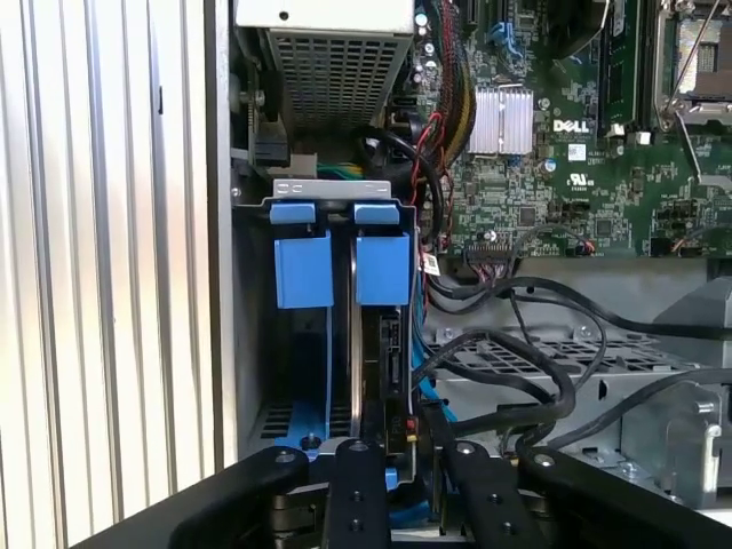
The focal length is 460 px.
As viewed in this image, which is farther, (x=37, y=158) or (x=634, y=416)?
(x=37, y=158)

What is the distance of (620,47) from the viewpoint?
0.297 m

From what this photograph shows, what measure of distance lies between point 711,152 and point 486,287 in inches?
7.85

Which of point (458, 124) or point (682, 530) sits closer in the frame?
point (682, 530)

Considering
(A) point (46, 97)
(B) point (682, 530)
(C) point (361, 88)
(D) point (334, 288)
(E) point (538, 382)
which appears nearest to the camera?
(B) point (682, 530)

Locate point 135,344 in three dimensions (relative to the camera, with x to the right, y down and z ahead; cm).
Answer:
(-15.9, 4.4, 31.2)

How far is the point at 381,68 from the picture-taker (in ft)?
0.612

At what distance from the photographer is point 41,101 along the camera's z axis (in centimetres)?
29.4

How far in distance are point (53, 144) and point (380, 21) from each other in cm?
25.4

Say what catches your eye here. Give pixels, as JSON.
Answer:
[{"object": "blue disk wire", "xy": [426, 394]}]

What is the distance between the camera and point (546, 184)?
1.037 feet

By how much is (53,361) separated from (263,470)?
27.7 centimetres

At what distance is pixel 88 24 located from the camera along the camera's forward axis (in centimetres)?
29.5

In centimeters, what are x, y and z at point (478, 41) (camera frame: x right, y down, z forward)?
(7.6, -16.1, 30.2)

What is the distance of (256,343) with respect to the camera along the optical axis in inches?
8.86

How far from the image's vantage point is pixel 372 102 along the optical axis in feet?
0.761

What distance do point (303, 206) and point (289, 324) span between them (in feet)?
0.530

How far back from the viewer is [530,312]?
0.335 m
